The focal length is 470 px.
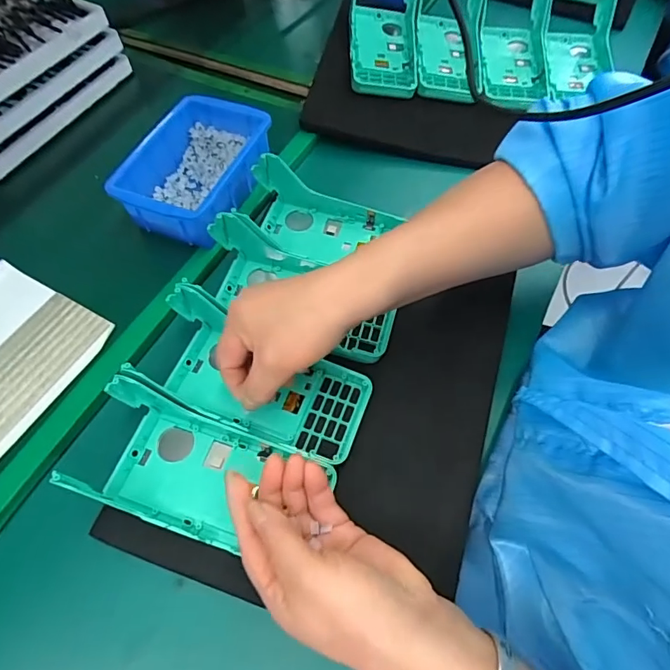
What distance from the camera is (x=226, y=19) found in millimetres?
687

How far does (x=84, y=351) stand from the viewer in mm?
387

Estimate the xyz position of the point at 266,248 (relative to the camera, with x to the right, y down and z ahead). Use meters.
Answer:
(-0.061, -0.077, 0.414)

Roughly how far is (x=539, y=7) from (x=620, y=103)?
46.6cm

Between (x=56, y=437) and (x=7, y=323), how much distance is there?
0.410 feet

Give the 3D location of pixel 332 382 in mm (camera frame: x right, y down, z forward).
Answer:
(-2, 39, 377)

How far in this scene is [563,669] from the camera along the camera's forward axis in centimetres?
29.6

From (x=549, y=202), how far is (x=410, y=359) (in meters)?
0.16

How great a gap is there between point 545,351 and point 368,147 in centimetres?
30.6

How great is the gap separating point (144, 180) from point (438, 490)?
38.4 centimetres

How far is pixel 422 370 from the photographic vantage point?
1.257ft

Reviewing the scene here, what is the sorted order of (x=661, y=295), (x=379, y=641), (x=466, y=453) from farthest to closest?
(x=466, y=453) > (x=661, y=295) > (x=379, y=641)

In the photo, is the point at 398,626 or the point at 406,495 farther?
the point at 406,495

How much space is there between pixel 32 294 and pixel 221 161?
0.21m

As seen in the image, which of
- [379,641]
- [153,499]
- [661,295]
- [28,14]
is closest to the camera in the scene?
[379,641]

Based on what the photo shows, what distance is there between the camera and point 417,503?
0.35 m

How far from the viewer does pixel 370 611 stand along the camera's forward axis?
0.23 meters

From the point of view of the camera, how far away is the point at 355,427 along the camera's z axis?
0.35 meters

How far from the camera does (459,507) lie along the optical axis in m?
0.35

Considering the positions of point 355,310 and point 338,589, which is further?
point 355,310

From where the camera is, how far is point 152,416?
1.174ft

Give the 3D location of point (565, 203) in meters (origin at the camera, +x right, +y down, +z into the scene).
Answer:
(0.145, -0.083, 0.293)

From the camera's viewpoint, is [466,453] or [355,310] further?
[466,453]
